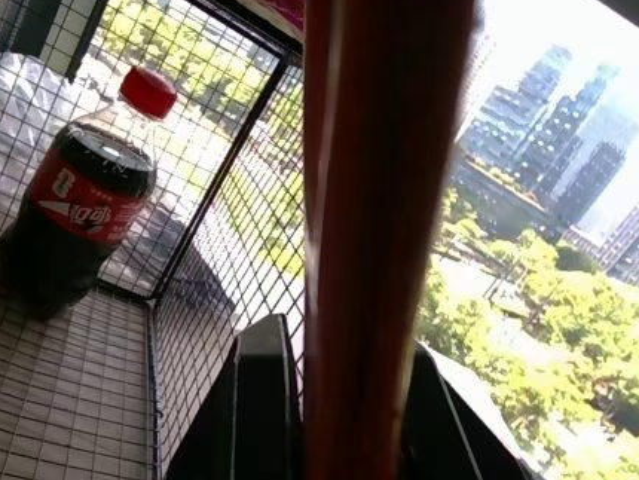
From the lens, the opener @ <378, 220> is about 5.3 centimetres away.
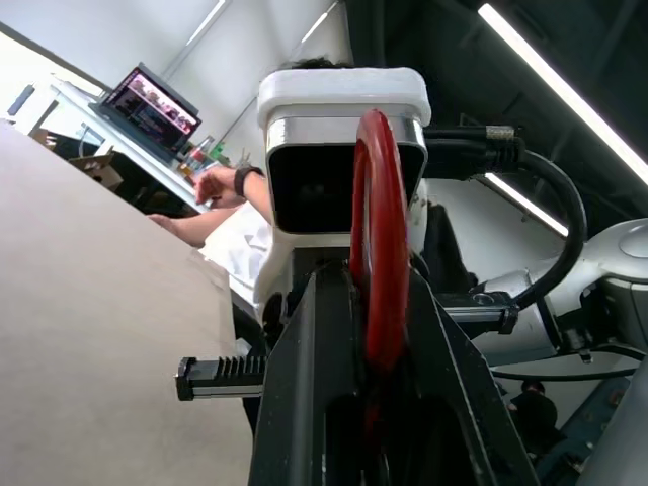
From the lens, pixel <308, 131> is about 10.9 centimetres away.
